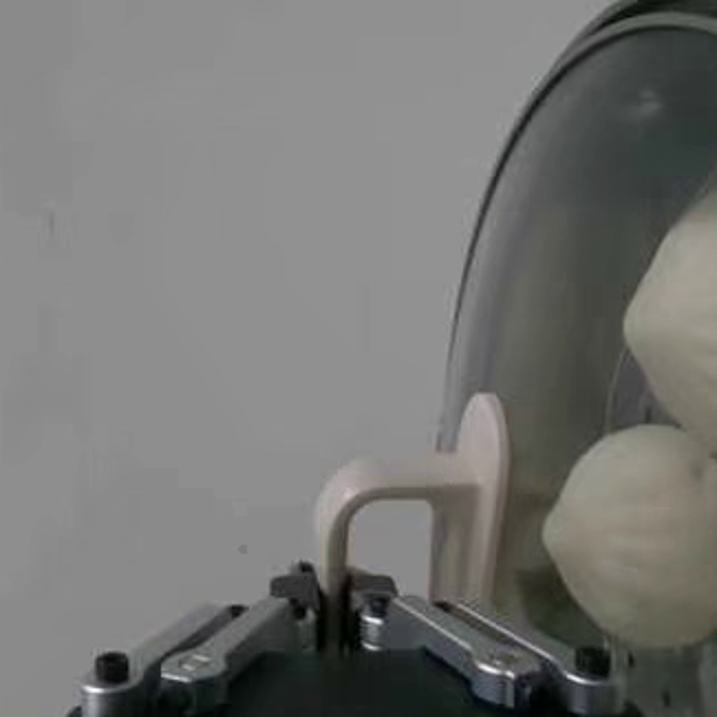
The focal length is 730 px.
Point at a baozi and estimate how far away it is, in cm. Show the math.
Location: (640, 526)
Edge pixels: (640, 426), (640, 645)
Apparent span = 645 - 426 = 219 px
Real span ≈ 7.4 cm
Distance = focal length * real span / apparent span = 730 * 7.4 / 219 = 24.7 cm
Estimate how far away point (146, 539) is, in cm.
51.6
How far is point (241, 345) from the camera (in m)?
0.50
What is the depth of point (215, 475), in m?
0.51
